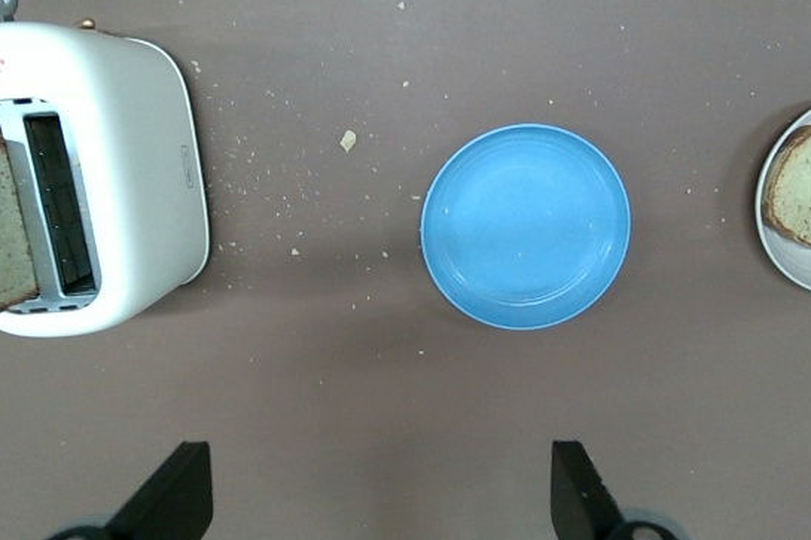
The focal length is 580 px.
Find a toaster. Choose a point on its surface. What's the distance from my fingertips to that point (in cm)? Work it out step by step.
Where the fingertips would meet: at (383, 453), depth: about 16.4 cm
Toaster: at (85, 103), depth: about 38.6 cm
Ahead = object depth - fingertip depth = 38.6 - 16.4 = 22.2 cm
Right of the fingertips: about -21.5 cm
Down from the fingertips: about -15.1 cm
Distance = sqrt(ahead^2 + right^2 + down^2) = sqrt(22.2^2 + (-21.5)^2 + (-15.1)^2) = 34.4 cm
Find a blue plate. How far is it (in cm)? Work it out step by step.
Location: (526, 214)
Edge pixels: (451, 301), (601, 151)
Size in pixels = sqrt((601 - 451)^2 + (301 - 151)^2) = 212 px
Physical size: about 19.9 cm
Depth = focal length * physical size / size in pixels = 580 * 19.9 / 212 = 54.4 cm
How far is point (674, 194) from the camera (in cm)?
56.2
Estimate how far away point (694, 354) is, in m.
0.596
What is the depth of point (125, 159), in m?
0.408
